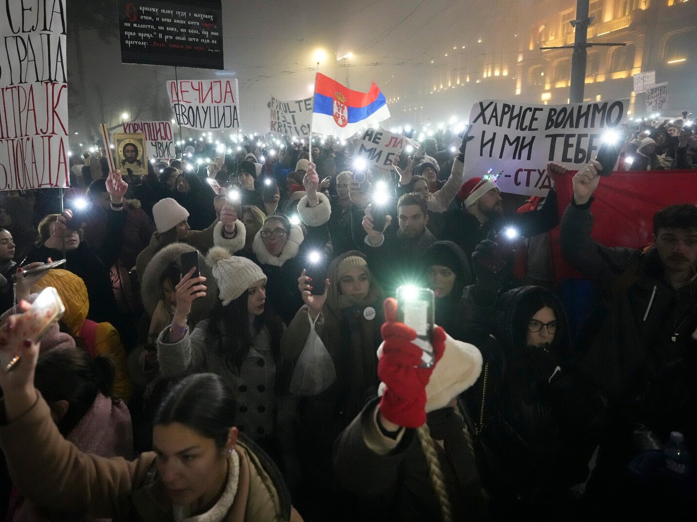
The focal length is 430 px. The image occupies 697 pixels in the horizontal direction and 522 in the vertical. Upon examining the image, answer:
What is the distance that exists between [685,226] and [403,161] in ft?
21.1

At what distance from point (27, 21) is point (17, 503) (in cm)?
353

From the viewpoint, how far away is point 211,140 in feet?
113

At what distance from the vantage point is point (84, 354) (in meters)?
2.13

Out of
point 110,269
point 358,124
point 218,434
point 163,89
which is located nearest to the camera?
point 218,434

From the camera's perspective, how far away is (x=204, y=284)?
2903mm

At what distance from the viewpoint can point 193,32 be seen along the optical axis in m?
9.66

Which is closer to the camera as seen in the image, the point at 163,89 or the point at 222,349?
the point at 222,349

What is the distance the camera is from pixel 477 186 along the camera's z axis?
190 inches

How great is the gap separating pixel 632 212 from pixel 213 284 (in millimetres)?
3625

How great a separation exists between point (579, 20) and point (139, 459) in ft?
36.9

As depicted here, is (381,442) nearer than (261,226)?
Yes

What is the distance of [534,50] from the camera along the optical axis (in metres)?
59.1

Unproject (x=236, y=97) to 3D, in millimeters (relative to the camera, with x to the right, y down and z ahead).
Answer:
(-2570, -3762, 9740)

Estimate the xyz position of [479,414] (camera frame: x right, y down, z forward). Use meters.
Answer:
(0.81, 0.94, 2.65)

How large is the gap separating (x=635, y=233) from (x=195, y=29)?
32.1ft

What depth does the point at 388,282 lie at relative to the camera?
411cm

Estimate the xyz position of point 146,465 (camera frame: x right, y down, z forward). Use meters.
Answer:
(-0.89, 0.90, 1.85)

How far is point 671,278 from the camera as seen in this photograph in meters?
3.00

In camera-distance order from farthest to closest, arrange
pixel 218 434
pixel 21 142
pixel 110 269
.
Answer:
1. pixel 110 269
2. pixel 21 142
3. pixel 218 434

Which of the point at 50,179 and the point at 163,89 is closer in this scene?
the point at 50,179

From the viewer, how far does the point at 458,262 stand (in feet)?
11.2

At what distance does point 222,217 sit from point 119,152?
5579mm
